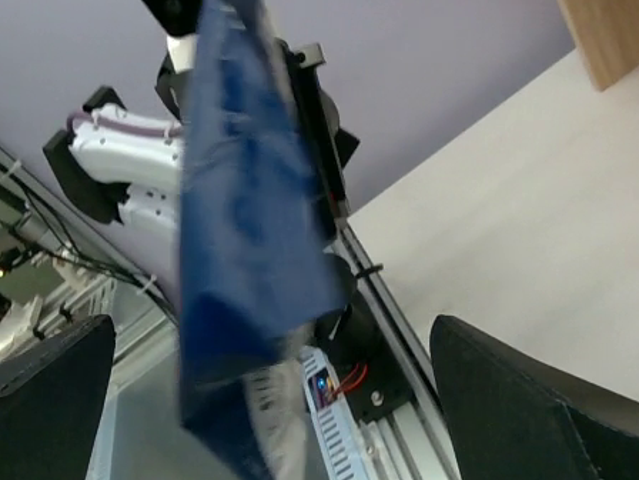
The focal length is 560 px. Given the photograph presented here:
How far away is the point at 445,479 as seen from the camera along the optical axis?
499 millimetres

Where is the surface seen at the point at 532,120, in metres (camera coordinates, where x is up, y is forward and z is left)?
(0.159, 0.770, -0.284)

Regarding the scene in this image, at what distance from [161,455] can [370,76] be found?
2.005 ft

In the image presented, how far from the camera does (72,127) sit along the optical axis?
0.50 meters

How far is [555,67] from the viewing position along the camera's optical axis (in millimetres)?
824

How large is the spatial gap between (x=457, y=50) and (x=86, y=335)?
2.649ft

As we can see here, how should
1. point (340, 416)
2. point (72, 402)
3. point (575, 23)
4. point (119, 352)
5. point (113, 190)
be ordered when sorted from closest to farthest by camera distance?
point (72, 402)
point (113, 190)
point (340, 416)
point (575, 23)
point (119, 352)

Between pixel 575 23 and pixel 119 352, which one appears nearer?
pixel 575 23

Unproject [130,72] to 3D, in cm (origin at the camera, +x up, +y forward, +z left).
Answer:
(22.6, 73.9, 25.5)

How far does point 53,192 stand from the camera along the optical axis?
0.78m

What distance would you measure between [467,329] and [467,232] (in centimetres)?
59.1

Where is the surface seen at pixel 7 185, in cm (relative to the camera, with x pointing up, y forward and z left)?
(7.7, 74.9, 43.6)

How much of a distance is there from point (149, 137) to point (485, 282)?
0.39 metres

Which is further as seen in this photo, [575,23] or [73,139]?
[575,23]

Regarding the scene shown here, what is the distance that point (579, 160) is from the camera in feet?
2.19

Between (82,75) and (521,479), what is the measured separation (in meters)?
0.77

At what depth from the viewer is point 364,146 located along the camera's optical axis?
0.87 metres

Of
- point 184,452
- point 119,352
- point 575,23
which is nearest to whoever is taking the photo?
point 575,23

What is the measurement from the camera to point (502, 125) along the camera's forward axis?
0.80 meters

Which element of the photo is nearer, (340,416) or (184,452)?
(340,416)

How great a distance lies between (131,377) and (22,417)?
914mm

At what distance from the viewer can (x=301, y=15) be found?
2.469 feet

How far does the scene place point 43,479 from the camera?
0.324 feet
